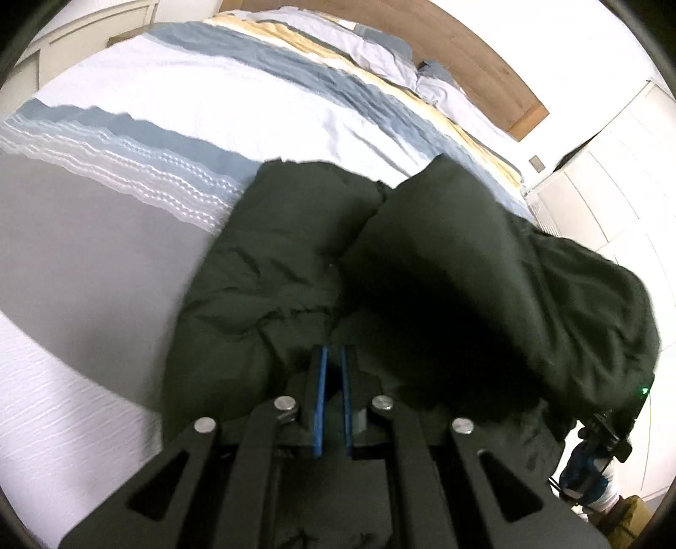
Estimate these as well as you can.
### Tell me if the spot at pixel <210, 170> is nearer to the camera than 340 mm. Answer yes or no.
Yes.

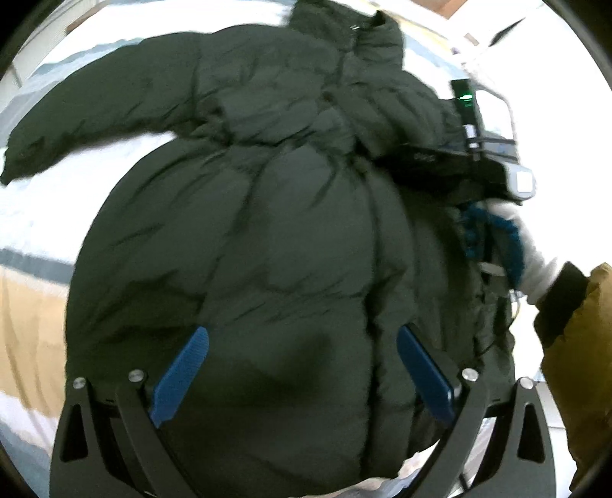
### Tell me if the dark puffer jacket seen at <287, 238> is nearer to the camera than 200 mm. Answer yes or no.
Yes.

